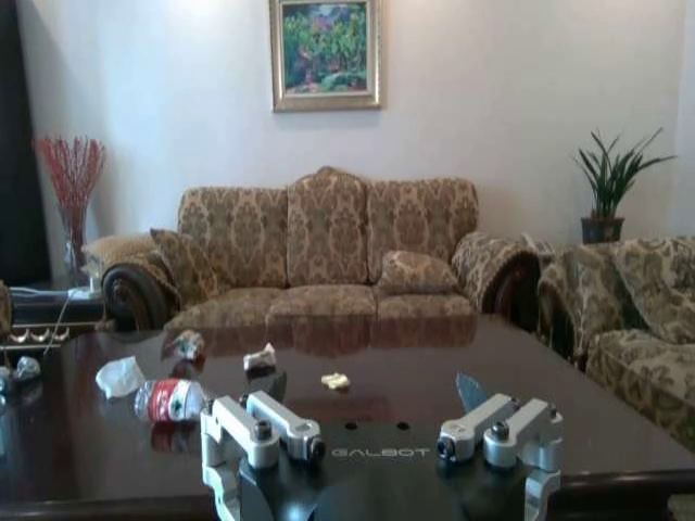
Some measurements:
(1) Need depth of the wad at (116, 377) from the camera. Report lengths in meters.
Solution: 0.914
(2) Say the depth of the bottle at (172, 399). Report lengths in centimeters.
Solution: 76.6
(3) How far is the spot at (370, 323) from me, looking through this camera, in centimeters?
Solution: 134.9
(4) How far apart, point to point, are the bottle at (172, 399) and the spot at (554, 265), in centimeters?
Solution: 152.6
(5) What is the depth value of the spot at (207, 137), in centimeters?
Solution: 260.5
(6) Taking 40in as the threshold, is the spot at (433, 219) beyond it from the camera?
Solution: Yes.
